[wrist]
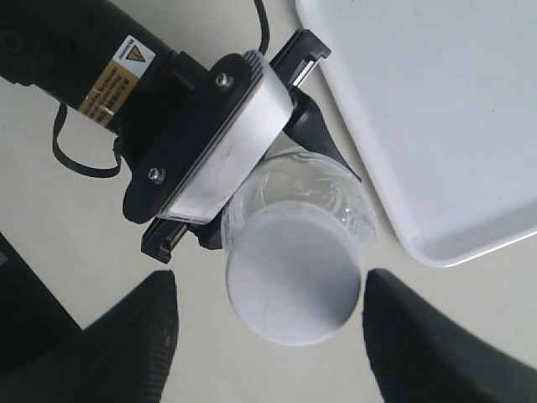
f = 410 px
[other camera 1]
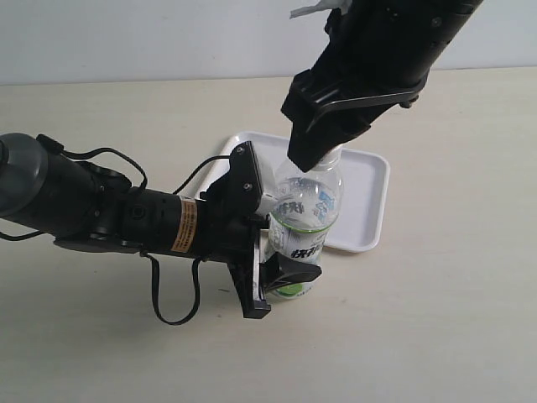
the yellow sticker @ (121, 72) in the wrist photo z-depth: 0.196 m
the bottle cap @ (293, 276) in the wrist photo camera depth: 0.116 m
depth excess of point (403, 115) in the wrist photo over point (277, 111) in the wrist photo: 0.171 m
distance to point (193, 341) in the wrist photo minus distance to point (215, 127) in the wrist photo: 0.201 m
